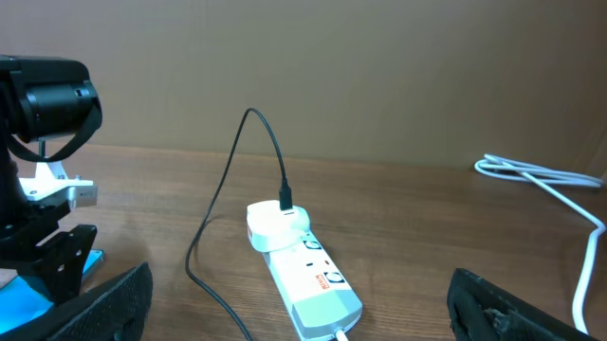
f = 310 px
The surface at (556,310) or the surface at (109,55), farther from camera?
a: the surface at (109,55) b: the surface at (556,310)
a
Say whether the socket located at (305,278) is located less than 20 cm from the camera that shot this.
a: No b: Yes
a
What's the length of the vector from the surface at (206,101) to the socket located at (305,278)?
a: 19 cm b: 29 cm c: 44 cm
c
What's the as-the-crow-flies distance from the surface at (85,105) to the surface at (250,63)?
a: 19 cm b: 36 cm
b
In this picture, how far from the camera is the surface at (85,105)?
a: 26 cm b: 56 cm
a
Find the depth of the surface at (250,63).
a: 58 cm b: 116 cm
a
How far off is the surface at (109,55) from the surface at (556,310)?
a: 38 cm b: 79 cm
b
Camera distance of the surface at (206,101)?
a: 62 cm b: 37 cm
a
